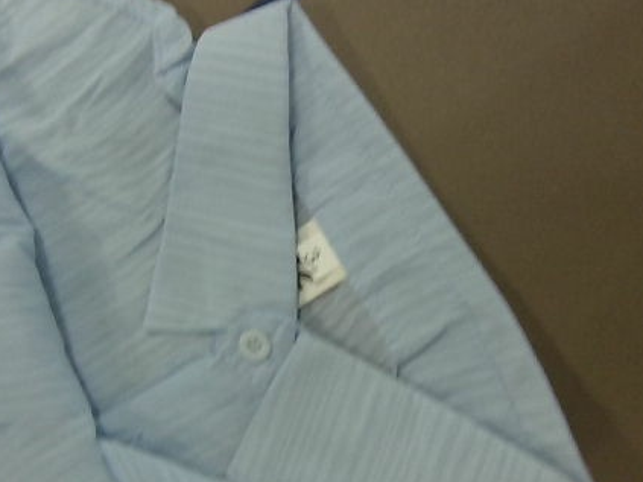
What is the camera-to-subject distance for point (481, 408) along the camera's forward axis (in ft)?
0.799

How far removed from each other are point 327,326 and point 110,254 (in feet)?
0.306

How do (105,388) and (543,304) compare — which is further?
(105,388)

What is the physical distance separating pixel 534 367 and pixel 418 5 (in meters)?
0.133

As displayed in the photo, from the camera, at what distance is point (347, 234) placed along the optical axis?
0.257 m

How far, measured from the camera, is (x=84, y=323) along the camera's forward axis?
28.1 centimetres

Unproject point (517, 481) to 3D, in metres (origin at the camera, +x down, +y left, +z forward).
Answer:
(0.080, -0.065, 0.239)

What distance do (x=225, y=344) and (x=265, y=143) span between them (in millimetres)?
78

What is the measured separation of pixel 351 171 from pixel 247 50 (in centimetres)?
6.1

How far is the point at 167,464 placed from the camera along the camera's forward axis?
26.9 cm

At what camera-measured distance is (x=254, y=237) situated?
0.265m

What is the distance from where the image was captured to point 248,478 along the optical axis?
261mm

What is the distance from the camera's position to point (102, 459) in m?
0.276

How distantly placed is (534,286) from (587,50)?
8.2 cm

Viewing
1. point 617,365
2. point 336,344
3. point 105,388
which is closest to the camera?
point 617,365

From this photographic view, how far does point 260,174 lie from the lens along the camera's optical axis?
26.5 centimetres

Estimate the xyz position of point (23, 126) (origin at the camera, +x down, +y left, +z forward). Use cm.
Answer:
(-4.8, 12.5, 28.8)

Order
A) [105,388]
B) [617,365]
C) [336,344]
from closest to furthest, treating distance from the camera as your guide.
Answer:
[617,365] → [336,344] → [105,388]

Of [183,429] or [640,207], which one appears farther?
[183,429]

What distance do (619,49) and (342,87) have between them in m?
0.094

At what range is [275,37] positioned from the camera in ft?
0.843

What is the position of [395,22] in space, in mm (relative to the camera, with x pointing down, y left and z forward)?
(-80, -27, 257)

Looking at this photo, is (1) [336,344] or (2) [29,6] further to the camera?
(2) [29,6]
